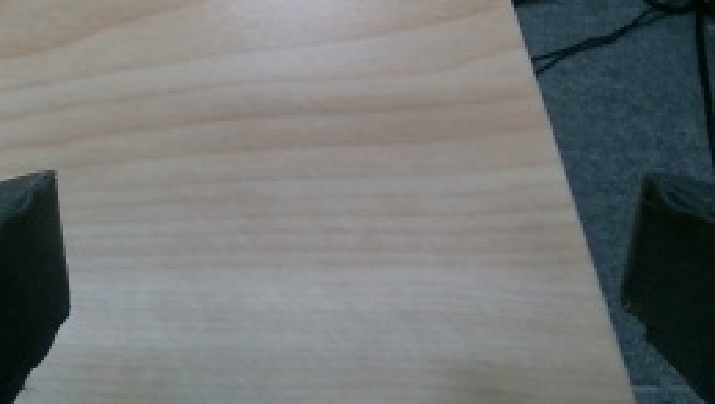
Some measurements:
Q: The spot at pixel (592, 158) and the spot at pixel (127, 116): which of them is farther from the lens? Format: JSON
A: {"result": "spot at pixel (592, 158)"}
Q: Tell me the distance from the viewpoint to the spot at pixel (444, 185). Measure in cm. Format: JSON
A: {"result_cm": 14.6}
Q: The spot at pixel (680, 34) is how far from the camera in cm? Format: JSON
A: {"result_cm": 121.8}
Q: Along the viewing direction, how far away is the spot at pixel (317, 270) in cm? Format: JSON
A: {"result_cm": 13.1}
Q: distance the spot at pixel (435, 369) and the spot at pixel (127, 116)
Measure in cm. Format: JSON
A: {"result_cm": 9.2}
